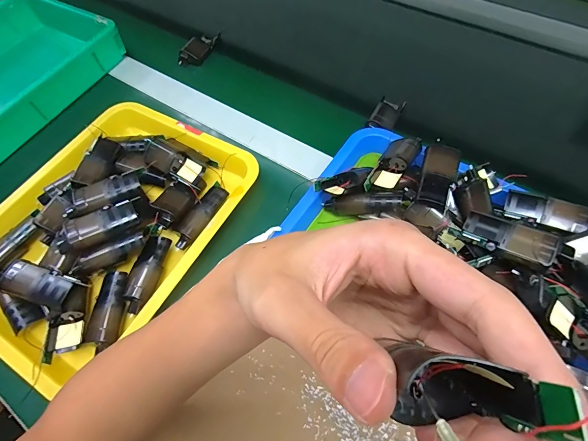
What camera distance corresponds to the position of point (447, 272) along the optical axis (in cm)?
11.2

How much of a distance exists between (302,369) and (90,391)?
0.603ft

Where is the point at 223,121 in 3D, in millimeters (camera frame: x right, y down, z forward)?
(-108, -151, 517)

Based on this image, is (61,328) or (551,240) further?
(61,328)

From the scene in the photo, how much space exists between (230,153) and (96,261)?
8.01 inches

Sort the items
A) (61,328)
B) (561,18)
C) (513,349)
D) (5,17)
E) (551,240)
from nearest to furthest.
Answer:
1. (513,349)
2. (551,240)
3. (61,328)
4. (5,17)
5. (561,18)

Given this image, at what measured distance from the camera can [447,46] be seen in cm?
102.0

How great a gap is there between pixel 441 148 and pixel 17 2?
29.94 inches

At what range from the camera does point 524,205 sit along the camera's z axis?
36.7 centimetres

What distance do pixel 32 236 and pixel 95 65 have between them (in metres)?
0.306

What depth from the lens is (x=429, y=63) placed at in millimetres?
1097

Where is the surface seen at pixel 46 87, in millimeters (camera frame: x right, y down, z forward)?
(-368, -197, 502)

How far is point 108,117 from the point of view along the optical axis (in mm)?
495

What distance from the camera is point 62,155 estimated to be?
46.2 centimetres

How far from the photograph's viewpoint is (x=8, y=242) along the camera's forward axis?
41.3 cm

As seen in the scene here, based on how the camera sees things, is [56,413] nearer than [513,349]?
No

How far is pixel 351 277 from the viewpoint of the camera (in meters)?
0.140

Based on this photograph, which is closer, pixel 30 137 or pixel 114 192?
pixel 114 192

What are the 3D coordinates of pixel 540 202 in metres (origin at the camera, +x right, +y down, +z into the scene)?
(0.263, -0.019, 0.362)

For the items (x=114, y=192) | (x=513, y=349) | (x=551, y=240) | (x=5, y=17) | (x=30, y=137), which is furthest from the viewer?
(x=5, y=17)

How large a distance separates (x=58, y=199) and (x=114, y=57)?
29.8cm

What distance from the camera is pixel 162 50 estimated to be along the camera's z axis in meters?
0.933

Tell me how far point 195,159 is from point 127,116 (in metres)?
0.162
